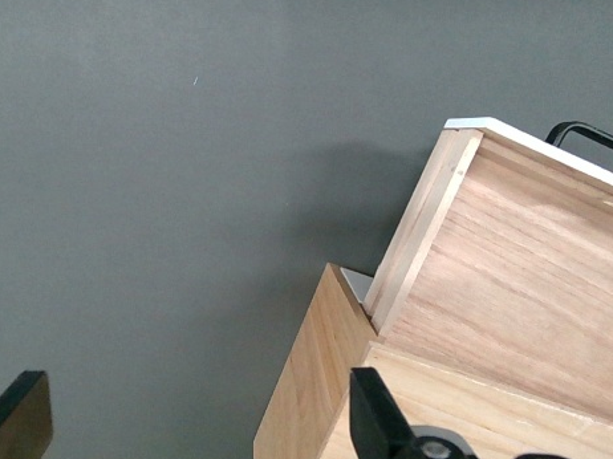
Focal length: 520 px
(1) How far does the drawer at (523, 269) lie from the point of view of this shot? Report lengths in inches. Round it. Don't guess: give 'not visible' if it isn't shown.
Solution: 19
